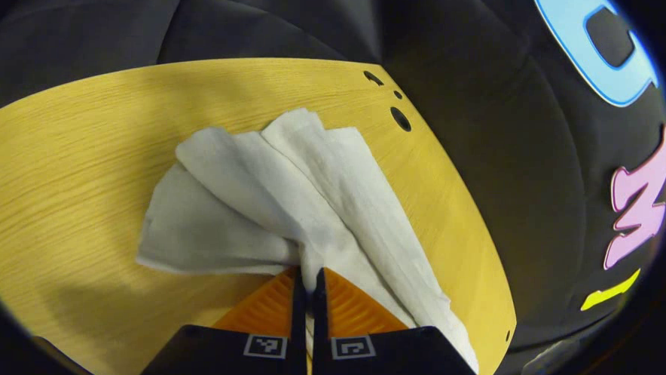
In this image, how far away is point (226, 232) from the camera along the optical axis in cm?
11.8

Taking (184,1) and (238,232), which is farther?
(184,1)

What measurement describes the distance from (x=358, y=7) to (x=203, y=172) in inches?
18.53

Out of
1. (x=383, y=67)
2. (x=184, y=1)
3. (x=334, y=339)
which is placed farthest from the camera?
(x=383, y=67)

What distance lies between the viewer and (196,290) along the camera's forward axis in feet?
0.323

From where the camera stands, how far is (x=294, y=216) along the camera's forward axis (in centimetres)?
15.2

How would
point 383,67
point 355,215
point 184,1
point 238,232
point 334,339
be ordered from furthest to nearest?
point 383,67
point 184,1
point 355,215
point 238,232
point 334,339

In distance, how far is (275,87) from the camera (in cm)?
19.5

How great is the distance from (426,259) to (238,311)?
21.3 centimetres

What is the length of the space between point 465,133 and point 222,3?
1.848ft

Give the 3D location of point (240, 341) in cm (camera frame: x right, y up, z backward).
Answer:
(-2.7, -5.7, -5.8)

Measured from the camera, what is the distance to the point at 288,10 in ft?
1.117

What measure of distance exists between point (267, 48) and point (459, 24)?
1.259ft

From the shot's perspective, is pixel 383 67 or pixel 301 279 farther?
pixel 383 67

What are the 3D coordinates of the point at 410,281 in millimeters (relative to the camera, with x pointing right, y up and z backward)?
(73, -98, -200)

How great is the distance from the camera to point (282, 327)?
2.93 inches

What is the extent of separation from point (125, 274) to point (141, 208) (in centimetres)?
3.9

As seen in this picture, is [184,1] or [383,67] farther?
[383,67]

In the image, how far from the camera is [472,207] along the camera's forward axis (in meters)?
0.473

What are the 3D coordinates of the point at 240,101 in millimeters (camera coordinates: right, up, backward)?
(-69, 72, -160)

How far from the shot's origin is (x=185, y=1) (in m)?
0.255

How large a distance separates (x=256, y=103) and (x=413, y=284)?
0.225 m

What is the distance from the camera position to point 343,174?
19.8cm
